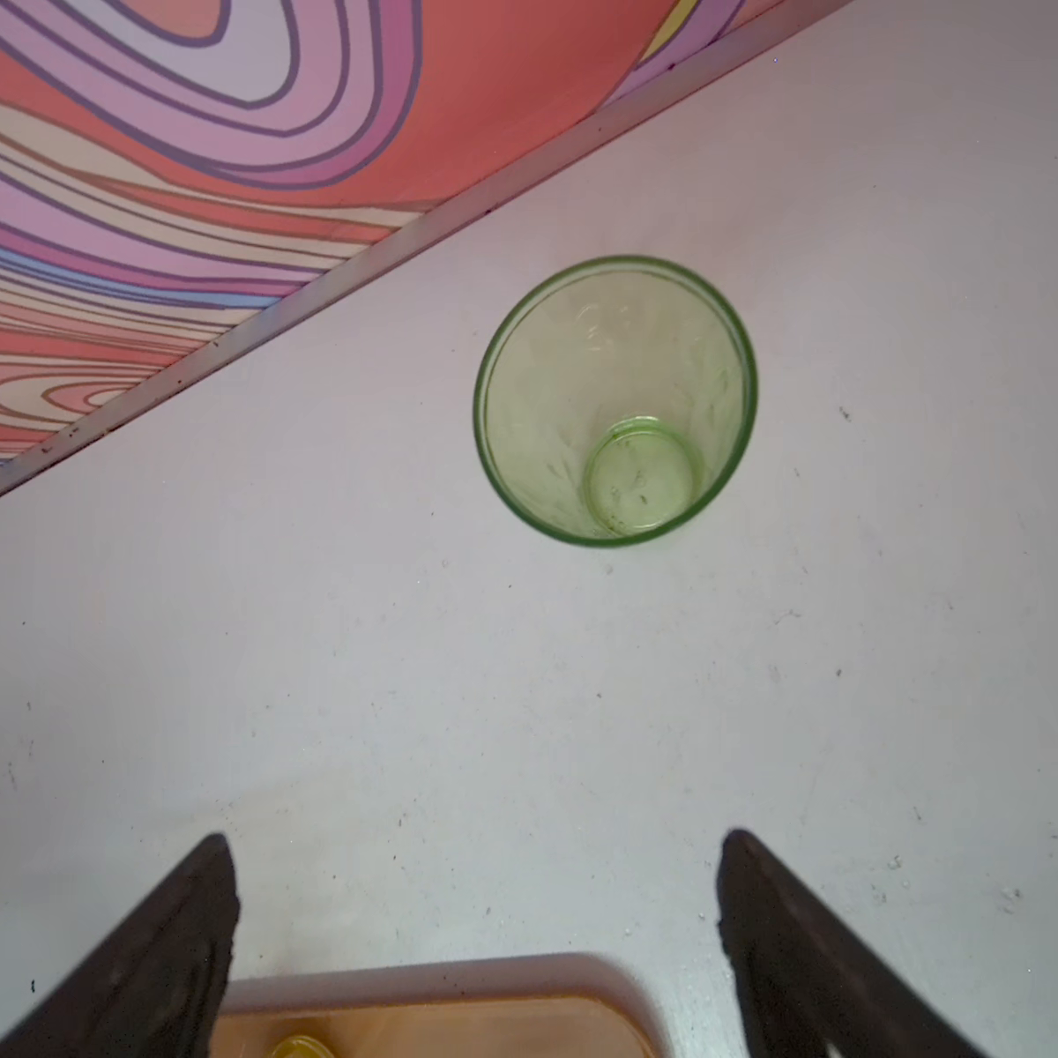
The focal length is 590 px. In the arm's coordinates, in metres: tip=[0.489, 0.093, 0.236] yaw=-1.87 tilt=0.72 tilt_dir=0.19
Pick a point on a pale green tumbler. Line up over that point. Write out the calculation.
Pale green tumbler: at (615, 450)
Where the gripper would land: (625, 699)
Error right in the image ~ 0.000 m
Error up in the image ~ 0.120 m
Image right, in the arm's axes = (cos(yaw), sin(yaw)) = (cos(-1.87), sin(-1.87)) = (-0.295, -0.956)
Image up, in the arm's axes = (-sin(yaw), cos(yaw)) = (0.956, -0.295)
Move = error right * image right + error up * image up = 0.000 * (-0.295, -0.956) + 0.120 * (0.956, -0.295) = (0.115, -0.035) m
Target = tip + move = (0.489, 0.093) + (0.115, -0.035) = (0.604, 0.058) m
Length of the move = sqrt(0.115**2 + (-0.035)**2) = 0.120 m
Lined up to begin with (within 0.02 m)? 0.120 >= 0.02, so no
